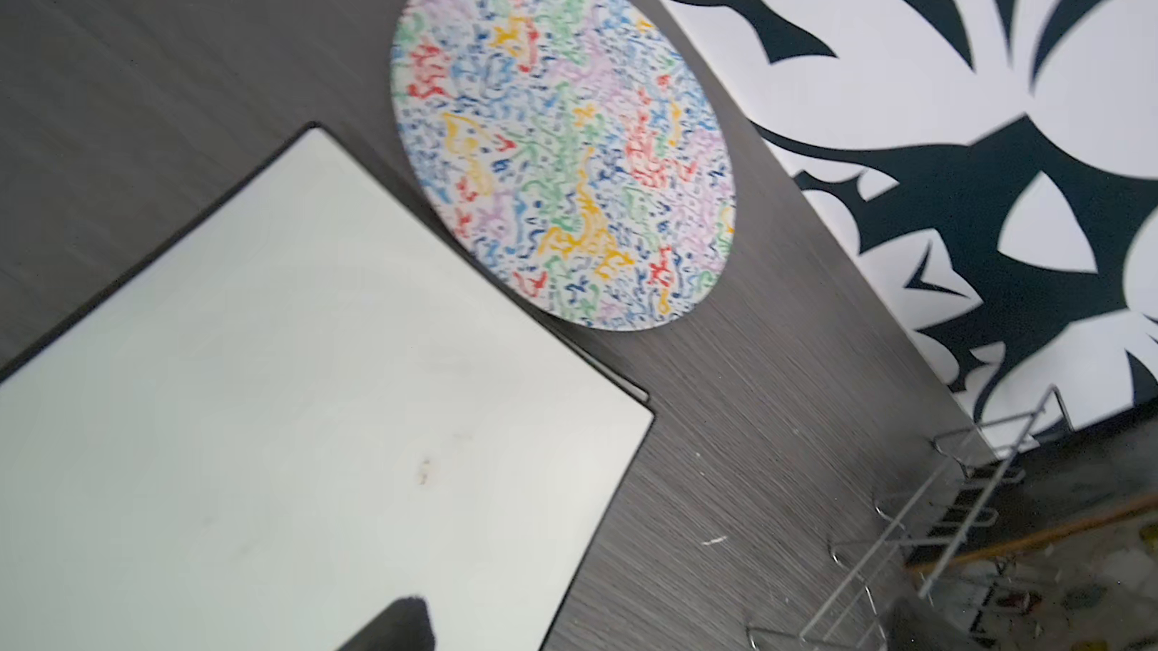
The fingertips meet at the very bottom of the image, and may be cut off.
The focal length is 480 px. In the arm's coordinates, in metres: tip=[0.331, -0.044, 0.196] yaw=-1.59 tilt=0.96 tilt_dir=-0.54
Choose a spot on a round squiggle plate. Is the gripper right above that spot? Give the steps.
Round squiggle plate: pixel (556, 119)
Where the gripper would land: (443, 576)
Offset right in the picture ≈ 0.040 m
Offset up in the picture ≈ 0.263 m
Picture right, in the arm's axes = (cos(yaw), sin(yaw)) = (cos(-1.59), sin(-1.59)) = (-0.019, -1.000)
Picture up, in the arm's axes = (-sin(yaw), cos(yaw)) = (1.000, -0.019)
Move = offset right × picture right + offset up × picture up = 0.040 × (-0.019, -1.000) + 0.263 × (1.000, -0.019) = (0.262, -0.045) m
Target = tip + move = (0.331, -0.044) + (0.262, -0.045) = (0.593, -0.089) m
Length of the move = √(0.262² + (-0.045)²) = 0.266 m
Lined up (within 0.02 m)? 0.266 ≥ 0.02, so no
